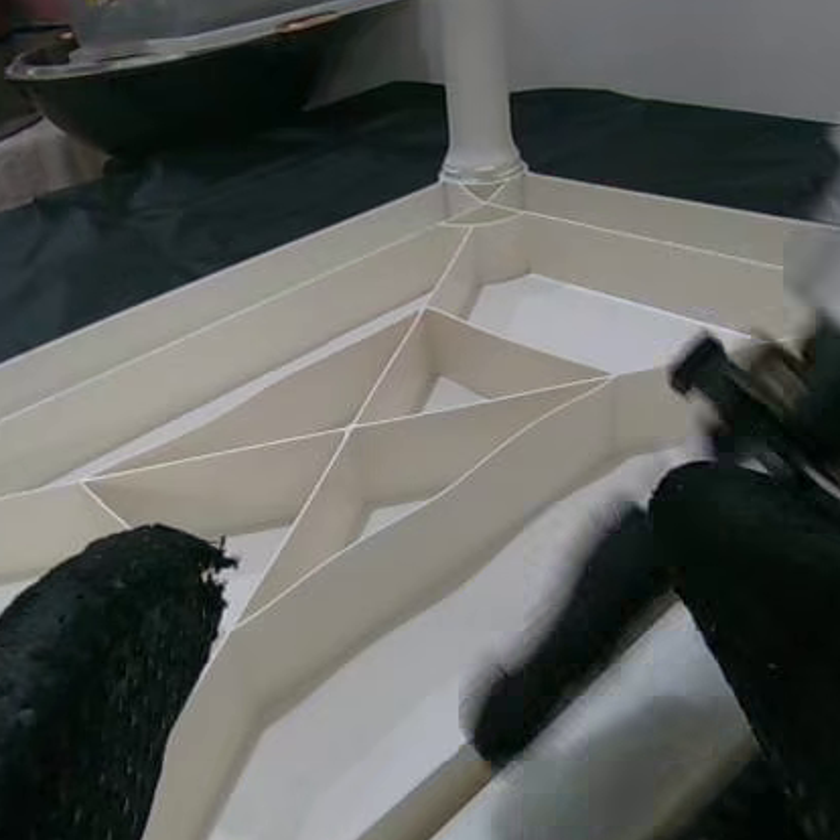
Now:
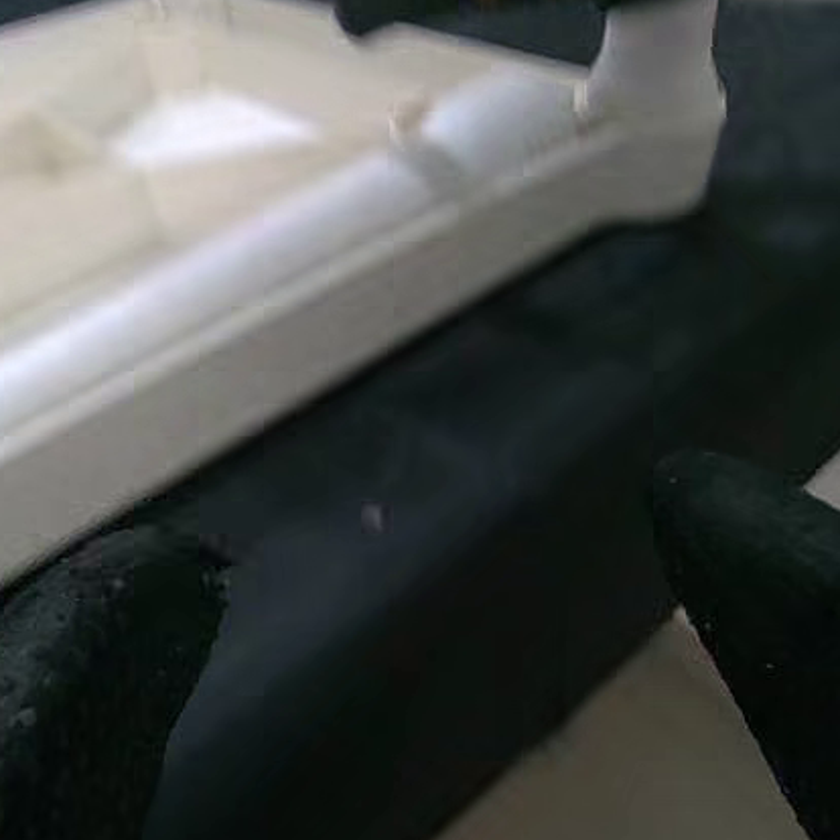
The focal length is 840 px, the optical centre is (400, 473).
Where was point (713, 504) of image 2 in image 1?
on the gripper
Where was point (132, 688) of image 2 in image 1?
on the gripper
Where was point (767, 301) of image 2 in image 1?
out of view
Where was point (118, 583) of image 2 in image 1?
on the gripper
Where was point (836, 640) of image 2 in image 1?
on the gripper
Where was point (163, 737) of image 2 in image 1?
on the gripper
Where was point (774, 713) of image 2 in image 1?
on the gripper
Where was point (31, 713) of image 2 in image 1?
on the gripper
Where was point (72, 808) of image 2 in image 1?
on the gripper
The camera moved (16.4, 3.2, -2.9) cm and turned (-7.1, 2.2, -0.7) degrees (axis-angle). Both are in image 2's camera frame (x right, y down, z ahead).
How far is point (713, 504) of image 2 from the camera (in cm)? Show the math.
In image 1: it moves with the camera, so can't triangulate
Depth by eye ≈ 8.8 cm
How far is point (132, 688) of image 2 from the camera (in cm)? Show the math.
In image 1: it moves with the camera, so can't triangulate
Depth by eye ≈ 7.7 cm
